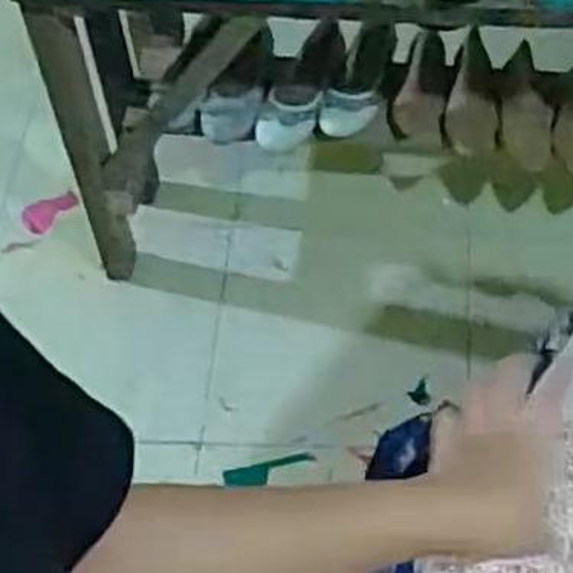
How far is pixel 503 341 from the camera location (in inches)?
59.58

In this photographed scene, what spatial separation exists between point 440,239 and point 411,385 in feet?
0.960

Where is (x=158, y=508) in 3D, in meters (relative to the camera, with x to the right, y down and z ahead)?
(-0.058, 0.101, 0.452)

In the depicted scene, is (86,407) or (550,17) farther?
(550,17)

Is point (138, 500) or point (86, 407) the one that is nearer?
point (86, 407)

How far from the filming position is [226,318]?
157.8 centimetres

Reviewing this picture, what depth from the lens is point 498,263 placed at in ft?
5.246

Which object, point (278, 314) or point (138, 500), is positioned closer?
point (138, 500)

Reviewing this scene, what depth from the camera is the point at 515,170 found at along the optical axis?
5.483 ft

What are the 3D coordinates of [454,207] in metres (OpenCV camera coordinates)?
(0.294, -0.139, 1.676)

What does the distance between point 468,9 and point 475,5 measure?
0.048ft

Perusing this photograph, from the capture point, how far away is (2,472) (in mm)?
382

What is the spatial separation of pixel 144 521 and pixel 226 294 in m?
1.223

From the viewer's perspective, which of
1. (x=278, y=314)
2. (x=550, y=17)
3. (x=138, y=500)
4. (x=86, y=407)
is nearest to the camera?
(x=86, y=407)

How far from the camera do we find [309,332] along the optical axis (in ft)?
5.186

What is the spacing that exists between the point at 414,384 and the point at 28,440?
1161 millimetres

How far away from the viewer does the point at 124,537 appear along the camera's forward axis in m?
0.447

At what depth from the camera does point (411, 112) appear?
146.4cm

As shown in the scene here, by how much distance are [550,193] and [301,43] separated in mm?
511

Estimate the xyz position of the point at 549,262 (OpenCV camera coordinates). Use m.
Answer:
(0.431, -0.040, 1.556)

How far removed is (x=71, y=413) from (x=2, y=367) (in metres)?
0.029

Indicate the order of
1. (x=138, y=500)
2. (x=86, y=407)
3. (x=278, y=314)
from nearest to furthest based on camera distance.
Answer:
1. (x=86, y=407)
2. (x=138, y=500)
3. (x=278, y=314)

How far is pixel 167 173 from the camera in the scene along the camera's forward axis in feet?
5.974
